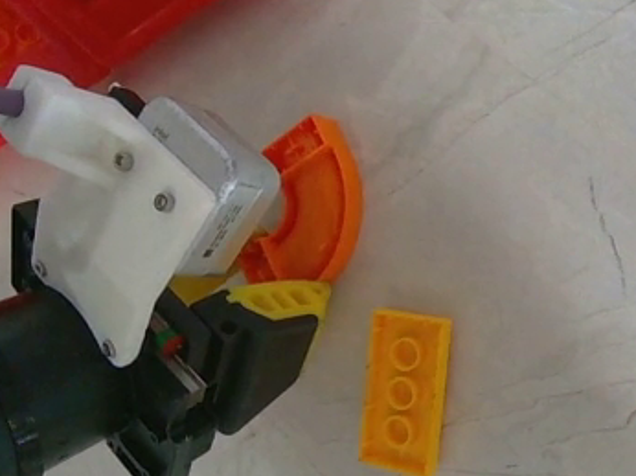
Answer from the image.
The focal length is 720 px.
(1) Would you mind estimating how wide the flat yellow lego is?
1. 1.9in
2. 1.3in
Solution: 2
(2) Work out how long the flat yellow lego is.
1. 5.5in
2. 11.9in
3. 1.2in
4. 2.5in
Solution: 4
